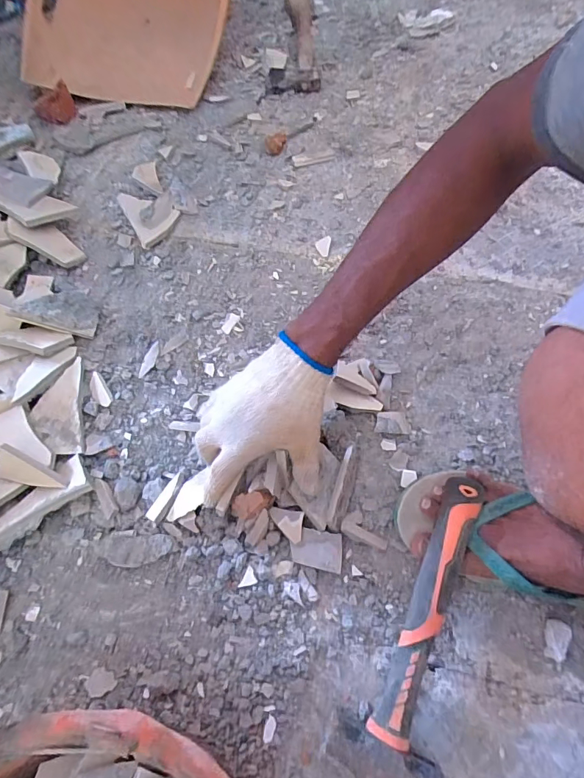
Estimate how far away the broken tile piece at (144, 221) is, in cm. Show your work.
Edge pixels: (120, 192), (150, 248)
Physical span: about 9.9 cm
Span in the image = sqrt((150 - 120)^2 + (248 - 192)^2) = 64 px
Focal length: about 430 px
Distance = focal length * physical span / span in the image = 430 * 9.9 / 64 = 66.5 cm
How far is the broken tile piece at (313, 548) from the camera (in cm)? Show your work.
Edge pixels: (290, 551), (342, 551)
Physical span: about 5.7 cm
Span in the image = 342 - 290 = 52 px
Distance = focal length * physical span / span in the image = 430 * 5.7 / 52 = 47.1 cm
